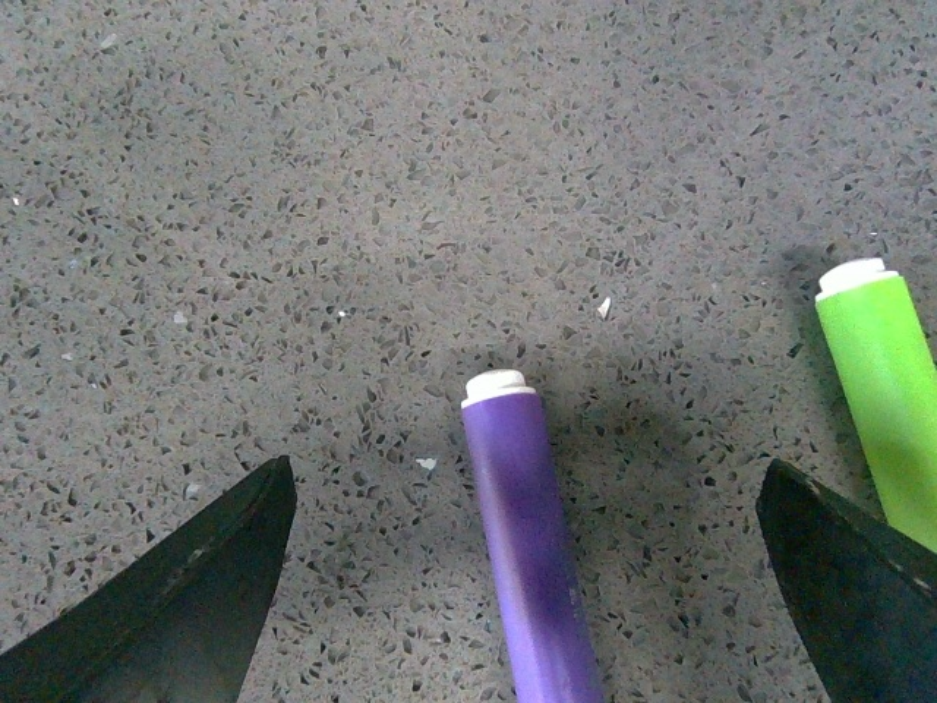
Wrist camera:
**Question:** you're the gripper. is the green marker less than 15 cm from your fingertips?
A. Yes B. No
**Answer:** A

